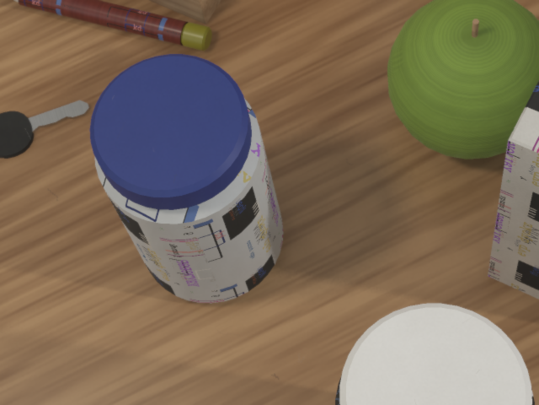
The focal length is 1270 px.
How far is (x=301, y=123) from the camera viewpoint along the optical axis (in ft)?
1.89

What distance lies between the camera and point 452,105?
1.672ft

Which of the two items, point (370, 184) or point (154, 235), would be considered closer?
point (154, 235)

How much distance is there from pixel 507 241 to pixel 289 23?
6.52 inches

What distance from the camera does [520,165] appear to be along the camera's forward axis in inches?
16.94

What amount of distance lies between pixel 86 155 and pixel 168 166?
143 mm

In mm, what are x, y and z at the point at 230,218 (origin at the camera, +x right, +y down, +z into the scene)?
(-14, 6, 471)

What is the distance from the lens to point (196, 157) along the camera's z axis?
44.6 centimetres

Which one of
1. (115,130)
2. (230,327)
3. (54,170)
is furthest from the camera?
(54,170)

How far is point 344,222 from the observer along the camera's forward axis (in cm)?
55.4

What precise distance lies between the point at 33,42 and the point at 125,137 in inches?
6.89

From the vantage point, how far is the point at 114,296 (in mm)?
551

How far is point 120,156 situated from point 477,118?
15.0 cm

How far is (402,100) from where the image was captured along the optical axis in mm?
526

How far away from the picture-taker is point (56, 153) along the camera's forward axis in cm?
58.2

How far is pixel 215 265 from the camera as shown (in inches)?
19.72

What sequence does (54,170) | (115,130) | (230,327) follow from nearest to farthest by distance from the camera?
(115,130)
(230,327)
(54,170)

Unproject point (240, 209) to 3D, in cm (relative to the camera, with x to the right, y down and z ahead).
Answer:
(-1.1, 0.3, 47.1)

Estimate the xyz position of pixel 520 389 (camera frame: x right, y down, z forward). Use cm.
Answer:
(7.3, 5.4, 37.0)

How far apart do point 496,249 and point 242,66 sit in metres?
0.16

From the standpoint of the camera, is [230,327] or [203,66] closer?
[203,66]

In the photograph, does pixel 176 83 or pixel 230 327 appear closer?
pixel 176 83

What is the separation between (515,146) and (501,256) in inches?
3.89
